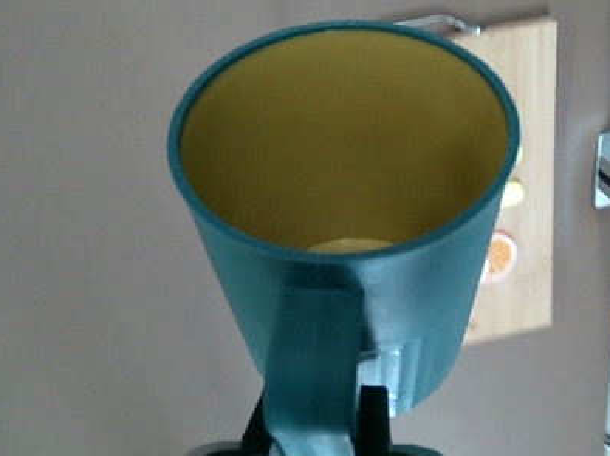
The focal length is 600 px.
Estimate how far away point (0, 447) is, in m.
0.635
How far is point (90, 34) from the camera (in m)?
0.455
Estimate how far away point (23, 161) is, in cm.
49.3
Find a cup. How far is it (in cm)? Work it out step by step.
Location: (344, 152)
Endpoints: (300, 26), (436, 385)
Size in the image = √((436 - 300)² + (385 - 26)²) = 384 px
Actual size ≈ 11.4 cm
Distance = focal length × actual size / size in the image = 600 × 11.4 / 384 = 17.8 cm
